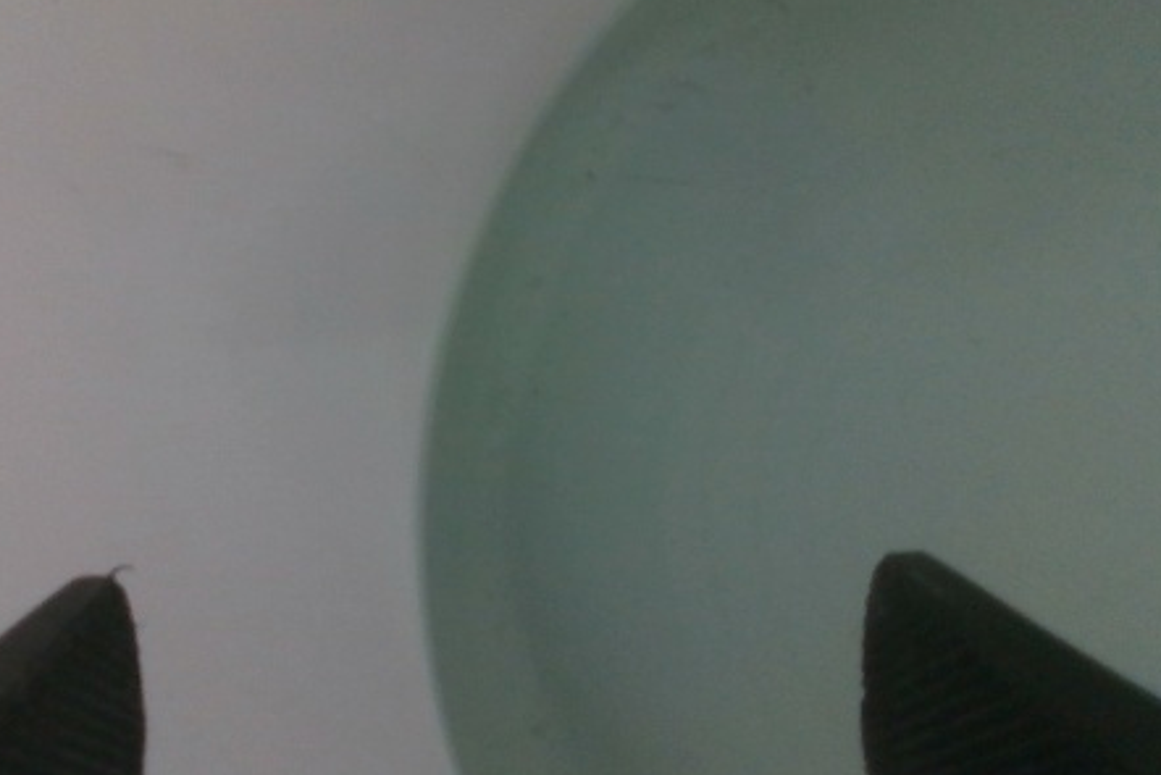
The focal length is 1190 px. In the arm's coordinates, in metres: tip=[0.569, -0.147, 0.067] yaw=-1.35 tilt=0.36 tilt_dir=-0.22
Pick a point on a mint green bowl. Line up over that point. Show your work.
Mint green bowl: at (734, 411)
Where the gripper would land: (429, 543)
Error right in the picture ≈ 0.047 m
Error up in the picture ≈ 0.018 m
Picture right, in the arm's axes = (cos(yaw), sin(yaw)) = (cos(-1.35), sin(-1.35)) = (0.219, -0.976)
Picture up, in the arm's axes = (-sin(yaw), cos(yaw)) = (0.976, 0.219)
Move = error right × picture right + error up × picture up = 0.047 × (0.219, -0.976) + 0.018 × (0.976, 0.219) = (0.028, -0.042) m
New position = tip + move = (0.569, -0.147) + (0.028, -0.042) = (0.597, -0.189) m
Distance to move = √(0.028² + (-0.042)²) = 0.050 m
Lined up before the move (within 0.02 m)? 0.050 ≥ 0.02, so no
